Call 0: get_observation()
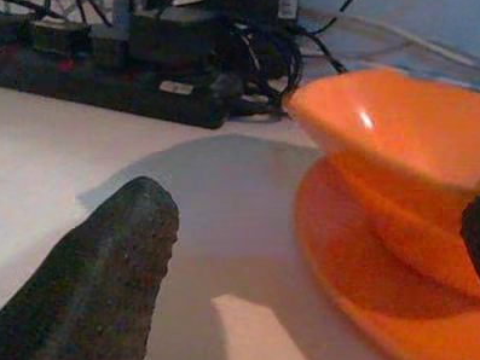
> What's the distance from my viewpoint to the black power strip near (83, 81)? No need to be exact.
about 39cm
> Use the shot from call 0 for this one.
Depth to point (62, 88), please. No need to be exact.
about 39cm
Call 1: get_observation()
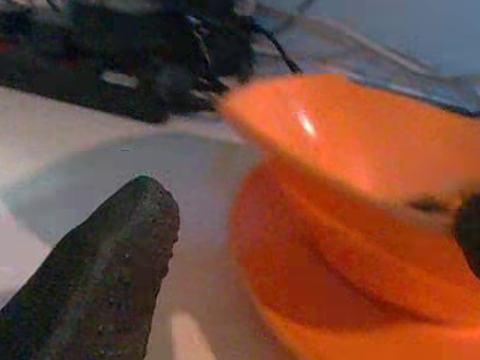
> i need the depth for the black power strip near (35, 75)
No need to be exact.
about 37cm
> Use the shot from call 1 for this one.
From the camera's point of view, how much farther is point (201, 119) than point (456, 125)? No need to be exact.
about 12cm
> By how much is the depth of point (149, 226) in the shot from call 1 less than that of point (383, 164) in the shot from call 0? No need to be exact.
4cm
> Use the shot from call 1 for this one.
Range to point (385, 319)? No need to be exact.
about 17cm
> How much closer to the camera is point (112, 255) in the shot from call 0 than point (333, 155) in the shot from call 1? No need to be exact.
17cm
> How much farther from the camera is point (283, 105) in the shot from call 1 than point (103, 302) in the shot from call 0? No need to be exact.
17cm
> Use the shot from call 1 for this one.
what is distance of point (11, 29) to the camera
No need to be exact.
about 39cm
